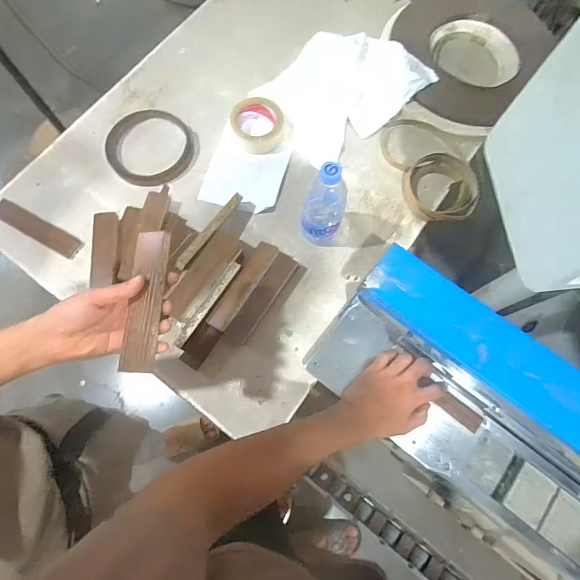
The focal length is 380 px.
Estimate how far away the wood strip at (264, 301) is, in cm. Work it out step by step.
Endpoints: (293, 258), (231, 346)
Actual size ≈ 18.8 cm
Apparent size = √((293 − 231)² + (346 − 258)²) = 108 px
Distance from the camera = focal length × actual size ÷ apparent size = 380 × 18.8 ÷ 108 = 66.1 cm
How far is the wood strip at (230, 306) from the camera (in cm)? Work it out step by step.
Endpoints: (273, 246), (185, 363)
Actual size ≈ 25.3 cm
Apparent size = √((273 − 185)² + (363 − 246)²) = 146 px
Distance from the camera = focal length × actual size ÷ apparent size = 380 × 25.3 ÷ 146 = 65.8 cm
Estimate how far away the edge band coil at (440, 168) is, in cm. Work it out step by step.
Endpoints: (402, 188), (479, 188)
Actual size ≈ 15.2 cm
Apparent size = 479 − 402 = 77 px
Distance from the camera = focal length × actual size ÷ apparent size = 380 × 15.2 ÷ 77 = 75.0 cm
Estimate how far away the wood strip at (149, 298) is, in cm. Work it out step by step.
Endpoints: (156, 231), (135, 372)
Actual size ≈ 17.4 cm
Apparent size = √((156 − 135)² + (372 − 231)²) = 143 px
Distance from the camera = focal length × actual size ÷ apparent size = 380 × 17.4 ÷ 143 = 46.2 cm
